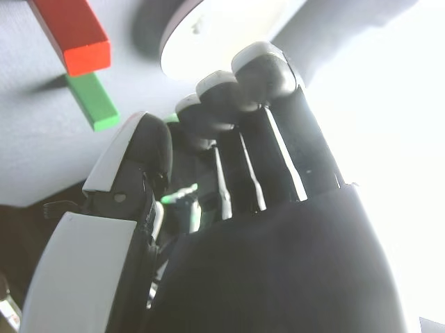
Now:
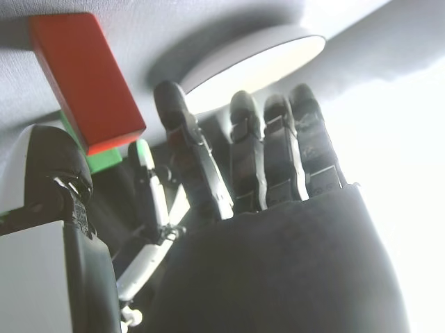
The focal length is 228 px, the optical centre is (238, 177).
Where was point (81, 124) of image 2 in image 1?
[56, 35]
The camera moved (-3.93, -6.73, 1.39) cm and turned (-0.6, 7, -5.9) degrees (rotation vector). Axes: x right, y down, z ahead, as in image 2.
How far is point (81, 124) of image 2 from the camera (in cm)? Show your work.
Same point in image 1: (56, 35)
Lens distortion: small
Corrected for the turn = (56, 35) rotated by (0.6, -7, 5.9) degrees = (22, -6)
Disparity in y = -6 - 124 = -130 px
Pixels from centre = -6 - 177 = -183 px
Depth = (focal length × move down - pixels from centre × move ahead) / disparity = (228 × (-6.73) - (-183) × 1.39) / (-130) = (-1534.44 - (-254.37)) / (-130) = -1280.07 / (-130) = 9.8 cm
